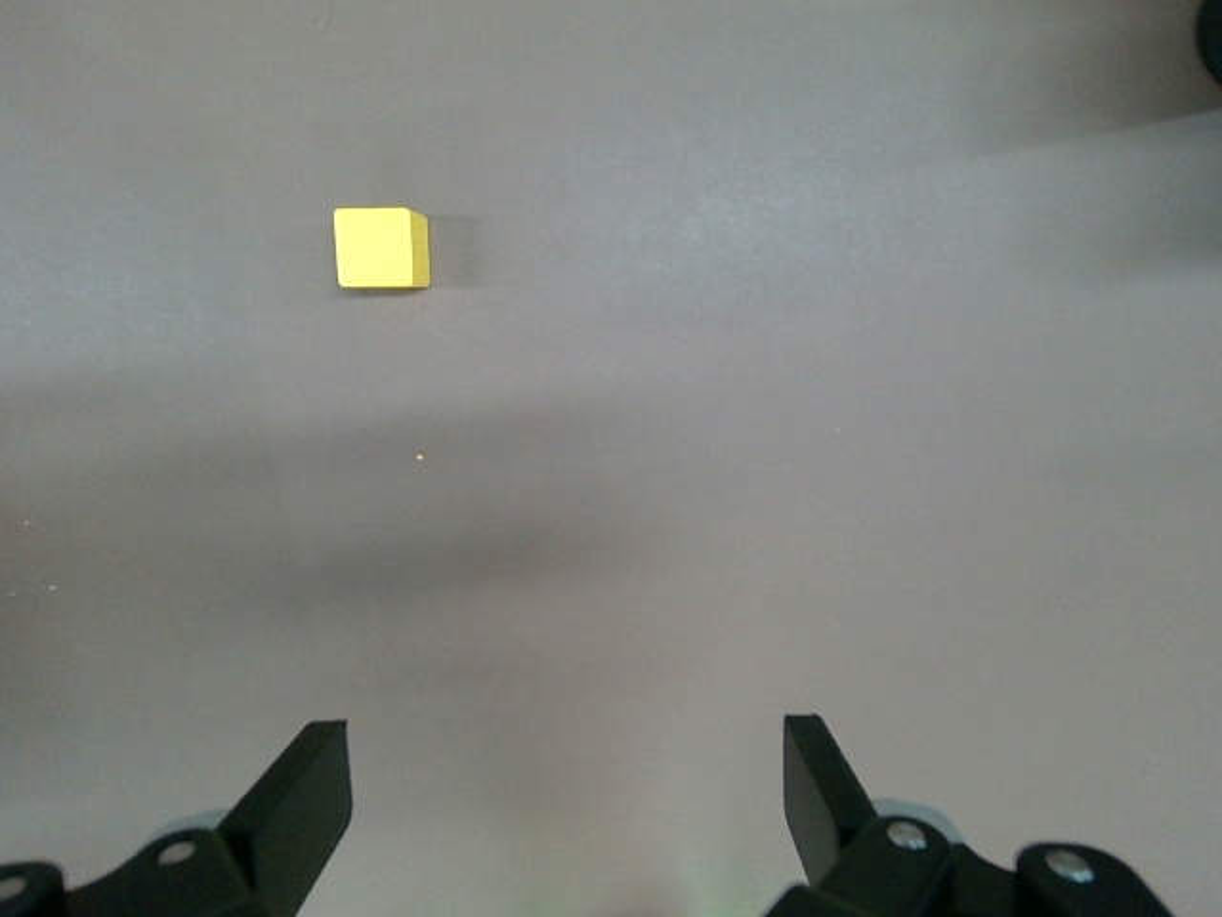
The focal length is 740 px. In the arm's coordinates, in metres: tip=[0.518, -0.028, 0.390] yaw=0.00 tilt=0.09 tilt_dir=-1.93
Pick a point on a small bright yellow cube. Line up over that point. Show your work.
Small bright yellow cube: at (379, 239)
Going straight down, the gripper lands at: (611, 438)
Error right in the image ≈ -0.146 m
Error up in the image ≈ 0.139 m
Image right, in the arm's axes = (cos(yaw), sin(yaw)) = (cos(0.00), sin(0.00)) = (1.000, 0.000)
Image up, in the arm's axes = (-sin(yaw), cos(yaw)) = (0.000, 1.000)
Move = error right × image right + error up × image up = -0.146 × (1.000, 0.000) + 0.139 × (0.000, 1.000) = (-0.146, 0.139) m
Goal = tip + move = (0.518, -0.028) + (-0.146, 0.139) = (0.372, 0.111) m
Distance to move = √((-0.146)² + 0.139²) = 0.202 m
Lined up already (within 0.02 m)? 0.202 ≥ 0.02, so no
